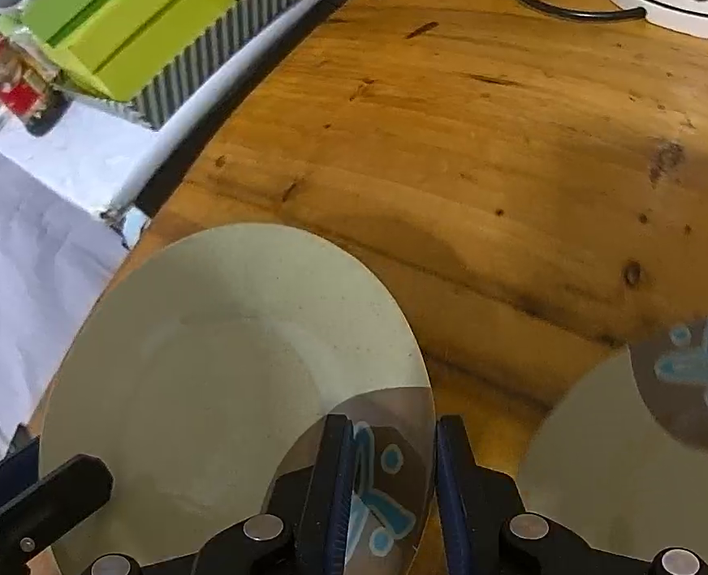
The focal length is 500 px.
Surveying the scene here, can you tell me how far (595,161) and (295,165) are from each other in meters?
0.161

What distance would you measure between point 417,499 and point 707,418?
0.326 feet

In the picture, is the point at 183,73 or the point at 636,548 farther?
the point at 183,73

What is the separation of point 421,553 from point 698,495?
96 millimetres

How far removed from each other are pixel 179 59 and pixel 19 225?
31.17 inches

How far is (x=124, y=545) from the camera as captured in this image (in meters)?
0.144

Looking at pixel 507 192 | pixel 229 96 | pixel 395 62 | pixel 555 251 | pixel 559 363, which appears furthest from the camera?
pixel 229 96

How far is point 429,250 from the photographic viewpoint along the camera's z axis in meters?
0.214

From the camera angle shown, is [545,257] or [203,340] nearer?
[203,340]

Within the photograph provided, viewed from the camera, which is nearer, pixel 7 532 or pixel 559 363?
pixel 7 532

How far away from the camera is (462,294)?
0.647ft

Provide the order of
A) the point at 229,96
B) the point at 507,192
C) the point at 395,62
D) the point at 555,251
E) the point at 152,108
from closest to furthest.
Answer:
the point at 555,251 < the point at 507,192 < the point at 395,62 < the point at 152,108 < the point at 229,96

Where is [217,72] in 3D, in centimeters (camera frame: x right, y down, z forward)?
(-11.9, -18.5, 39.1)

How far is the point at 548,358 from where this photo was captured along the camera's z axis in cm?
17.0

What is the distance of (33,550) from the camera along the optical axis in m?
0.116

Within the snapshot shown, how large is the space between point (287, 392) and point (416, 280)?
0.085 m

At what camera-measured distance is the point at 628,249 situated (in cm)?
17.7

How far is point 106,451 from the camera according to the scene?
0.160 metres

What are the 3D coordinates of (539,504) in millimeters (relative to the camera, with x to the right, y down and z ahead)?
(55, 65, 133)

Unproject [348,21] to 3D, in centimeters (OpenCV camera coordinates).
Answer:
(-0.7, -20.3, 34.3)

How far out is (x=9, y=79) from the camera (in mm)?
460

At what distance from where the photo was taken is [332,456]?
102 mm

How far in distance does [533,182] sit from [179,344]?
6.37 inches
